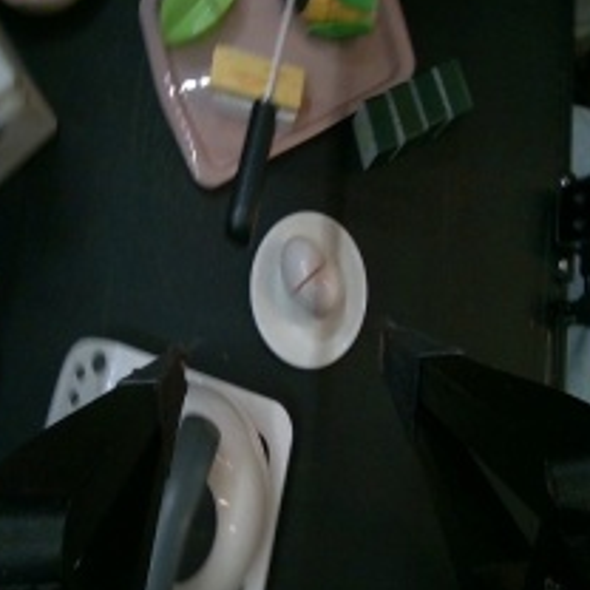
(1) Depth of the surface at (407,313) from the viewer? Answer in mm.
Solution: about 447 mm
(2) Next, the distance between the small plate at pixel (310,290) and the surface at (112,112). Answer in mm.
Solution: about 245 mm
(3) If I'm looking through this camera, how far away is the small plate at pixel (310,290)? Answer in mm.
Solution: about 391 mm
